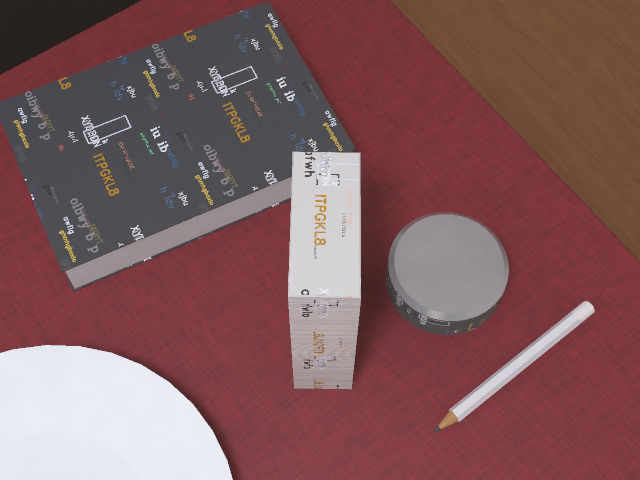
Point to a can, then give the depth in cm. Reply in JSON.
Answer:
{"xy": [446, 273], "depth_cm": 67.0}

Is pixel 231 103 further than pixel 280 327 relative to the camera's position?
Yes

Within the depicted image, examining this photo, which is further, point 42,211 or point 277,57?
point 277,57

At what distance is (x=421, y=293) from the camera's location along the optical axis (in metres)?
0.663

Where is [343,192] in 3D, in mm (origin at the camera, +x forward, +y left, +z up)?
(553, -14, 27)

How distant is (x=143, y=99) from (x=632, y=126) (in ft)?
3.345

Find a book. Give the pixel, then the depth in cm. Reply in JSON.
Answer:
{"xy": [168, 142], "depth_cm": 71.8}

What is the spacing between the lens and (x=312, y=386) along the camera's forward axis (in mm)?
664

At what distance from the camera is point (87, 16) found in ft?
3.401

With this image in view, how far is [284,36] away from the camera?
0.763 metres

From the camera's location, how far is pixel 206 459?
2.056ft

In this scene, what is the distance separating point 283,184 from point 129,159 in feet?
0.378

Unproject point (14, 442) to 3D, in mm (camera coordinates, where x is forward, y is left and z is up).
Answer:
(647, 206, -136)

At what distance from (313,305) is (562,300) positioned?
0.799 feet

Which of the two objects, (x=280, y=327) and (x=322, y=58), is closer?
(x=280, y=327)

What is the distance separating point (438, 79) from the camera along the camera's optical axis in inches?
31.00

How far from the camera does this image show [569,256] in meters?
0.715

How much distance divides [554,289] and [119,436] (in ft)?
1.069

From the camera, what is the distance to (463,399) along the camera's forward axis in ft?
2.159
